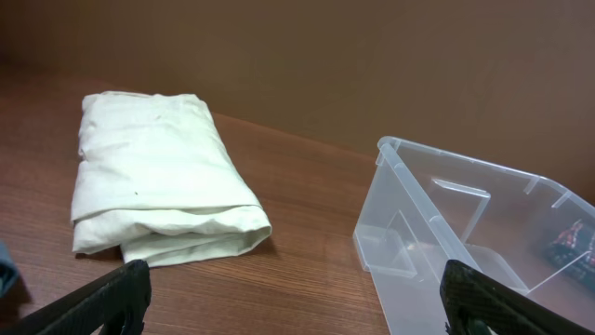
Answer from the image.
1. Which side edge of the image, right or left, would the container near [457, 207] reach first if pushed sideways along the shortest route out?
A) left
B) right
B
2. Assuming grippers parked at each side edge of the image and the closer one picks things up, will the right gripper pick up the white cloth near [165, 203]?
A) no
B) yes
A
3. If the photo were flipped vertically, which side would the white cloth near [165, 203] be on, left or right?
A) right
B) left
B
